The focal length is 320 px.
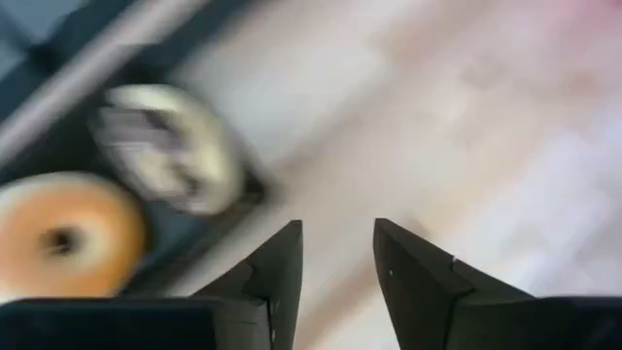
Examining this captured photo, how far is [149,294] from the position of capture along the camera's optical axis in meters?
0.228

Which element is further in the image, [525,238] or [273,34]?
[525,238]

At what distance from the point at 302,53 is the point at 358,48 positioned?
0.041m

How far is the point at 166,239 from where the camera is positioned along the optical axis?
0.225 meters

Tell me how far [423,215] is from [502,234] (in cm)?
7.7

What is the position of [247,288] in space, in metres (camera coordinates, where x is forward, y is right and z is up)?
(0.061, -0.013, -0.021)

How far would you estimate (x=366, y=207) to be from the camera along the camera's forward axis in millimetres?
250

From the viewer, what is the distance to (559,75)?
25.7cm

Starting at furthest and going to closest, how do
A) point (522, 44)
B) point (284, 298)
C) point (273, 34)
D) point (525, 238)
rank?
point (525, 238) > point (522, 44) > point (273, 34) > point (284, 298)

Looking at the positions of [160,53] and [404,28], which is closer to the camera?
[160,53]

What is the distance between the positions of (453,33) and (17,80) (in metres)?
0.307

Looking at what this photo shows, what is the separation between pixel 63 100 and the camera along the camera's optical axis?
206 millimetres

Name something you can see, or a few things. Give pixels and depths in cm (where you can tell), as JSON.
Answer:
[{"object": "pale pastry", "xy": [165, 146], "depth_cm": 16.4}, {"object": "orange doughnut", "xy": [58, 233]}]

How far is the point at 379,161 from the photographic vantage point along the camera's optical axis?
0.807ft

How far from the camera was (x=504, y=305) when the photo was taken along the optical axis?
0.046m

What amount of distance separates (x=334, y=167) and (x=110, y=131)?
14.7cm

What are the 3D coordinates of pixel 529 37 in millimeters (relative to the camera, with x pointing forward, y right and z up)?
(248, 173, 112)

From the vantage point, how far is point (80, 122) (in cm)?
19.5
